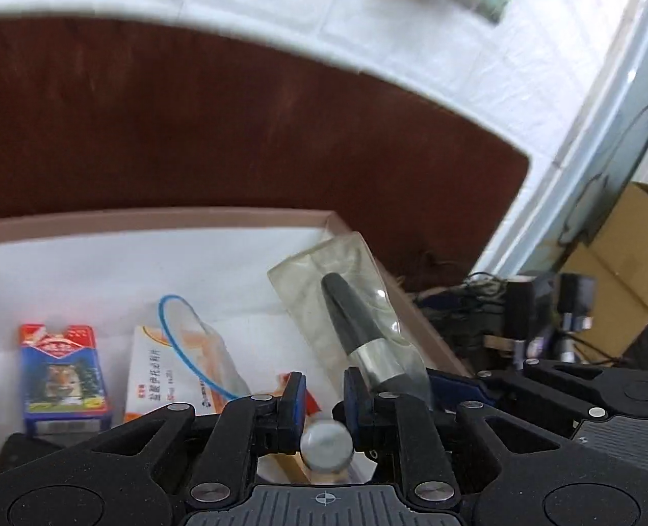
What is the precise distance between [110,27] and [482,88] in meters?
0.379

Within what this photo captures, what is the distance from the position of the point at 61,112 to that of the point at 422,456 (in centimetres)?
22.0

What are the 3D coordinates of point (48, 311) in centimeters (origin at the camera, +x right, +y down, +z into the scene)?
(-19.3, 3.0, 21.5)

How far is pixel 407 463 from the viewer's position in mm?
65

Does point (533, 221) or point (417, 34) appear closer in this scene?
point (417, 34)

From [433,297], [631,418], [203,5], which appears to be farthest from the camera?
[433,297]

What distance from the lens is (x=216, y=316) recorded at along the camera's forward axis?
317 mm

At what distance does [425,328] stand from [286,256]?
0.128 m

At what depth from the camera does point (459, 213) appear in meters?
0.445

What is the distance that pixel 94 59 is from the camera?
15.2cm

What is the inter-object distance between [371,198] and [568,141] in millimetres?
532

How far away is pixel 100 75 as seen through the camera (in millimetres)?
159

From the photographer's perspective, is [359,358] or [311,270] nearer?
[359,358]

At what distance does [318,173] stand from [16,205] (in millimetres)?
216

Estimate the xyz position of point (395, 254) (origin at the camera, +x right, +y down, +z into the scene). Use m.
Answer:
(0.080, -0.010, 0.423)

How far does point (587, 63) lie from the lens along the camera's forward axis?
477mm

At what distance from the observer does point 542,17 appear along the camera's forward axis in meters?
0.347

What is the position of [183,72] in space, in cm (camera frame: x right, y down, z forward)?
(-7.9, -11.0, 18.7)

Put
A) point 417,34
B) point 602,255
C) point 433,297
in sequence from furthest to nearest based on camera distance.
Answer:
point 602,255 > point 433,297 > point 417,34

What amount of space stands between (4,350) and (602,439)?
0.351 m

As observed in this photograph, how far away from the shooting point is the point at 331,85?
0.806 ft

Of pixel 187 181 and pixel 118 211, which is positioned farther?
pixel 187 181

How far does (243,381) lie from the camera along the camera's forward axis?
27.1 centimetres
